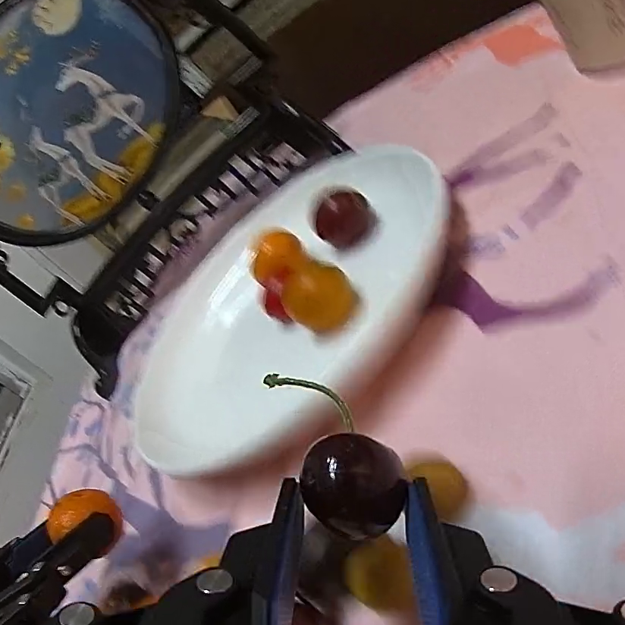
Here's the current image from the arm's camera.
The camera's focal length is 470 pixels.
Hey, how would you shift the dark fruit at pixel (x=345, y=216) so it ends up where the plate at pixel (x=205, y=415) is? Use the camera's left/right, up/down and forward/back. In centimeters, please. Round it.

Left by 9 cm; down by 12 cm; forward by 2 cm

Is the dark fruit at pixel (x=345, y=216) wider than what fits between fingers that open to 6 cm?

No

